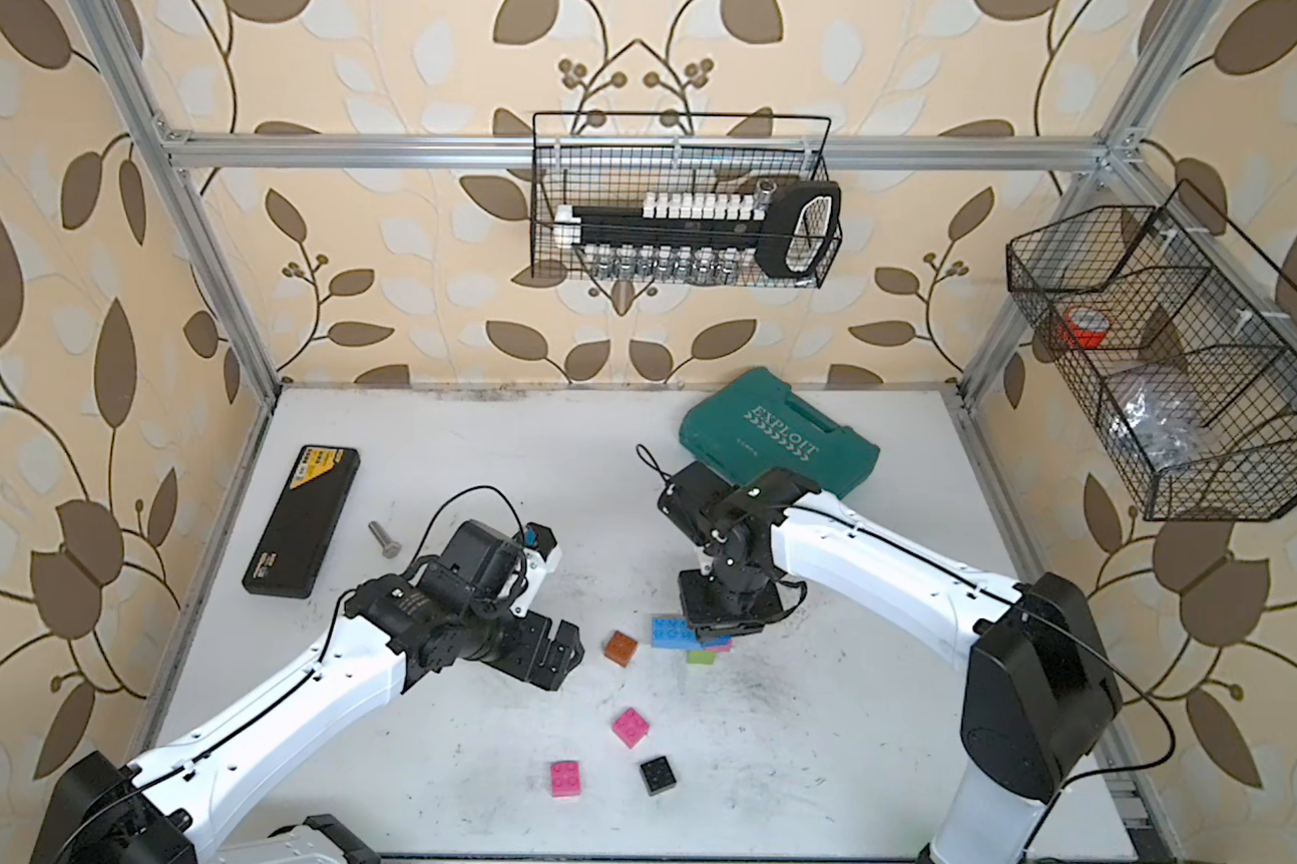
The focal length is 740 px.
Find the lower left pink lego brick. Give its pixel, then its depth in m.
(567, 777), 0.825 m
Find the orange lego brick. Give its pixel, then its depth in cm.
(619, 646), 93.0 cm
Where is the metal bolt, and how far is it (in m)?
(392, 549), 1.027 m
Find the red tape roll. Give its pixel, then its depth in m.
(1086, 328), 0.816 m
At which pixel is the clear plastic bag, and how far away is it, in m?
(1160, 424), 0.711 m
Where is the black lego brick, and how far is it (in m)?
(657, 773), 0.828 m
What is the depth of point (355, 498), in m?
1.126
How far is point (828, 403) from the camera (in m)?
1.212
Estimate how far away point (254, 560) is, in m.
0.998
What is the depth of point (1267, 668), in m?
0.733
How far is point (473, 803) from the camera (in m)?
0.827
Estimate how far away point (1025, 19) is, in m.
0.825
